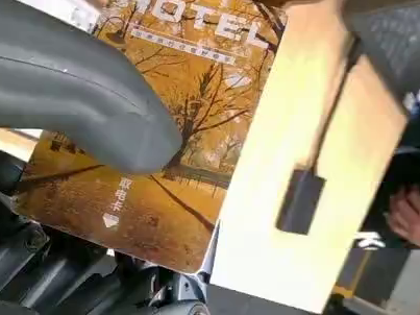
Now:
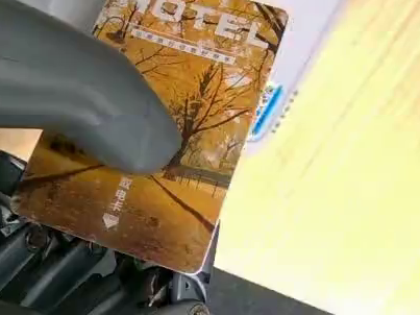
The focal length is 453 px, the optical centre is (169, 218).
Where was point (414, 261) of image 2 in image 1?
[226, 226]
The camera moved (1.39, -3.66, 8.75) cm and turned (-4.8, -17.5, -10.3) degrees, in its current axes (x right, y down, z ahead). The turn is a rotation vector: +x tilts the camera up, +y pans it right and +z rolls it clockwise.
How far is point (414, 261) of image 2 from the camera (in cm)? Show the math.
In image 1: (226, 226)
Lens distortion: small
Corrected for the turn = (226, 226) rotated by (4.8, 17.5, 10.3) degrees = (377, 211)
Disparity in y = 211 − 261 = -50 px
Pixels from centre = 211 − 218 = -7 px
Depth = (focal length × move down − pixels from centre × move ahead) / disparity = (453 × (-3.66) − (-7) × 8.75) / (-50) = (-1657.98 − (-61.25)) / (-50) = -1596.73 / (-50) = 31.9 cm
